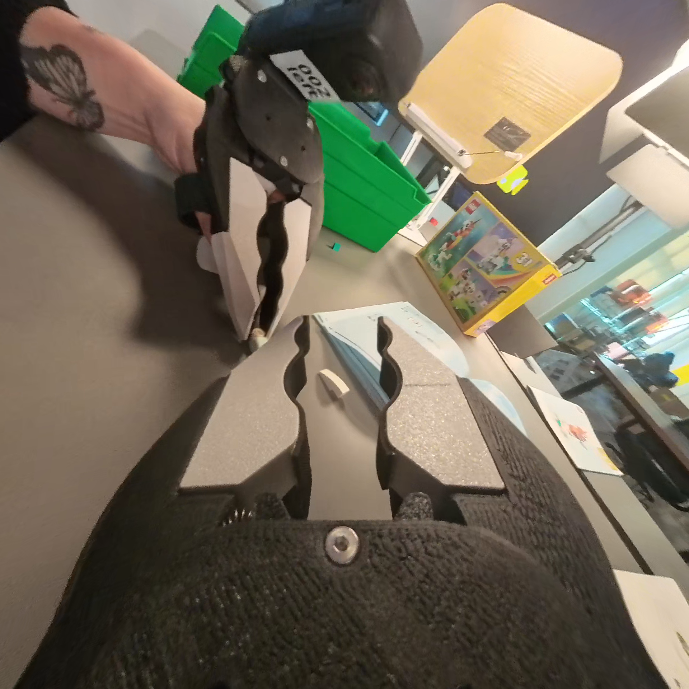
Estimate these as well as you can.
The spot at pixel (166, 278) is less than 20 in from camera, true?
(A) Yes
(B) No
A
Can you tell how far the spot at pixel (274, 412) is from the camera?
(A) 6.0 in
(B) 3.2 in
B
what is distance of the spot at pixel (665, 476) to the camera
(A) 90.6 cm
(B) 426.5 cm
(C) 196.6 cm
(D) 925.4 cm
C
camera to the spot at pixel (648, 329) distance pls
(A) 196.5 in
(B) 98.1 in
A
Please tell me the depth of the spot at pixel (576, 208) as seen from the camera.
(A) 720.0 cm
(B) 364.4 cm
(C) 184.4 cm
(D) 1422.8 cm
C
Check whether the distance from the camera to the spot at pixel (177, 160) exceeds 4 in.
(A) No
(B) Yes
B
